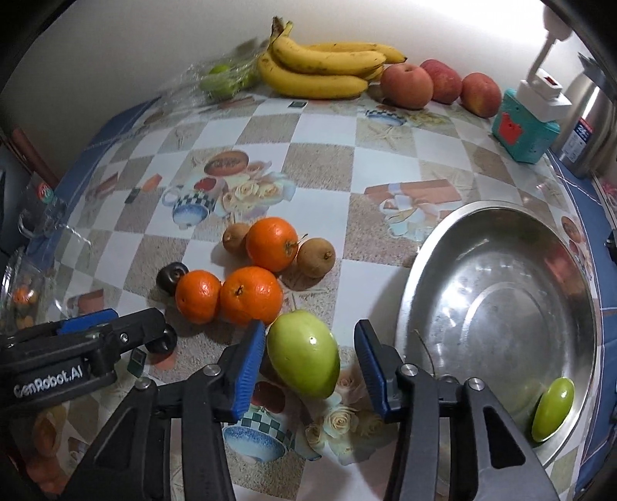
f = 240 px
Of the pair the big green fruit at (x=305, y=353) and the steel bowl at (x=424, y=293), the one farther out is the steel bowl.
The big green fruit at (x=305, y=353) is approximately 0.037 m in width.
